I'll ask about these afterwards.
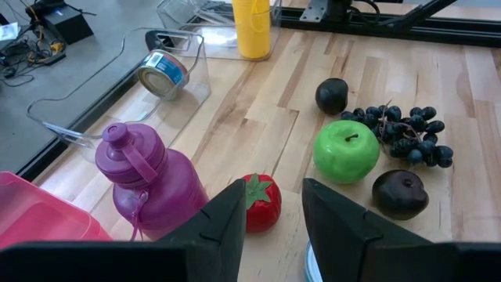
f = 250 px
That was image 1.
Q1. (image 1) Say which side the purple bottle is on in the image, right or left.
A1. left

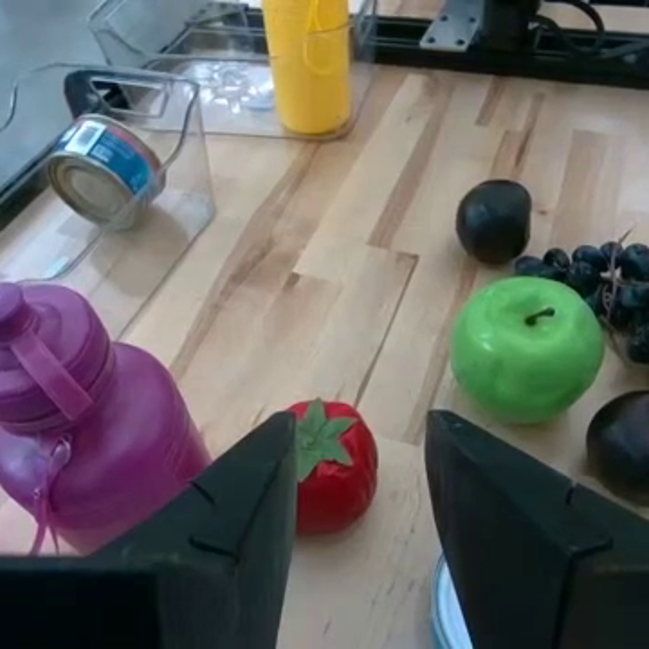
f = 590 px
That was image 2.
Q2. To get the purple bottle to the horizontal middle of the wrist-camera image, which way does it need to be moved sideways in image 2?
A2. right

